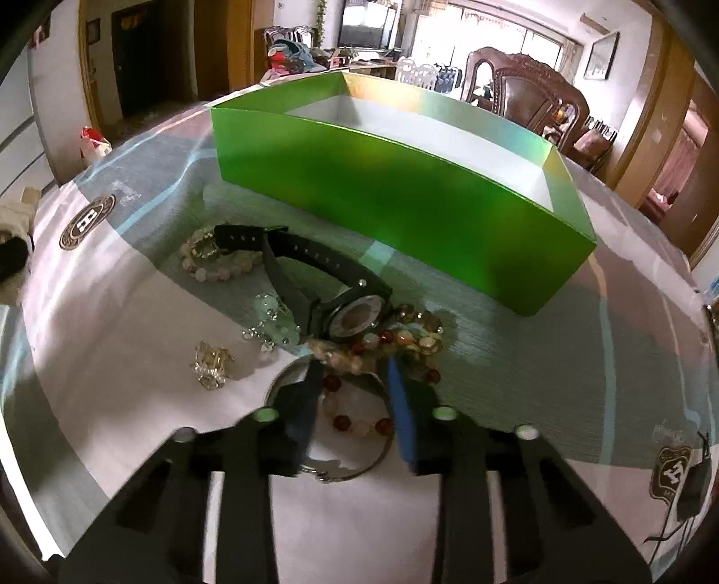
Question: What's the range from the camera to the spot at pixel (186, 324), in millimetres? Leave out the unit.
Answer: 134

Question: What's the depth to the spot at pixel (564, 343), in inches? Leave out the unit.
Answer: 6.0

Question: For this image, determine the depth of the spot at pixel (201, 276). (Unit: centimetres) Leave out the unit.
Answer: 15.2

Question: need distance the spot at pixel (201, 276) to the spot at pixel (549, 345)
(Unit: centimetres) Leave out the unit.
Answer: 23.1

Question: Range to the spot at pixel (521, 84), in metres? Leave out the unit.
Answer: 0.589

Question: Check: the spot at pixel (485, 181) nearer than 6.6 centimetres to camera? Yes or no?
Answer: No.

